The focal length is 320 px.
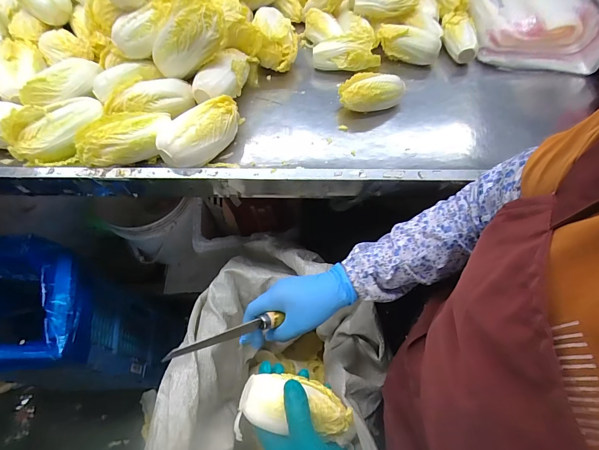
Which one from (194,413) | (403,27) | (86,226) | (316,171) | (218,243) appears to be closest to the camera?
(316,171)

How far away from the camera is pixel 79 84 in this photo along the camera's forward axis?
0.54 m

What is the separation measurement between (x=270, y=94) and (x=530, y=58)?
0.50 meters

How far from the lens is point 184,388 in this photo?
52.7cm

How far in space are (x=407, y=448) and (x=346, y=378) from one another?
12.0 cm

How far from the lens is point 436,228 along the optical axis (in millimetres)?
391

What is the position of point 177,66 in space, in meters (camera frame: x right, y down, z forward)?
(-0.197, -0.256, 0.523)

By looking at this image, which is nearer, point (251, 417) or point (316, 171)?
point (251, 417)

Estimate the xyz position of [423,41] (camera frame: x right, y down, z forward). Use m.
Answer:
(0.228, -0.337, 0.595)

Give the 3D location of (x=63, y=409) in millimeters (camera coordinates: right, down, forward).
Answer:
(-771, 601, 1060)

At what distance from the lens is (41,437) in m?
1.02

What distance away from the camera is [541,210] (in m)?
0.24

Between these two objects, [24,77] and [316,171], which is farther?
[24,77]

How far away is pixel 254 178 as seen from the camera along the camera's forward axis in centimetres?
46.8

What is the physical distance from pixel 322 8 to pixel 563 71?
0.47 m

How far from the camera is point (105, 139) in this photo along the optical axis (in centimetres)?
47.1

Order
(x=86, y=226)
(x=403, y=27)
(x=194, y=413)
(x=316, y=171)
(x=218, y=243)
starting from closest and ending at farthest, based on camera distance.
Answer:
(x=316, y=171)
(x=194, y=413)
(x=403, y=27)
(x=218, y=243)
(x=86, y=226)

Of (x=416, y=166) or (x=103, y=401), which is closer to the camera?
(x=416, y=166)

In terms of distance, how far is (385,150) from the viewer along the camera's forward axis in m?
0.52

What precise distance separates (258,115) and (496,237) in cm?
43.5

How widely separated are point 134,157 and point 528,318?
0.51 metres

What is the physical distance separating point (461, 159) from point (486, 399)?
1.229 ft

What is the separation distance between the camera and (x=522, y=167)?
12.73 inches
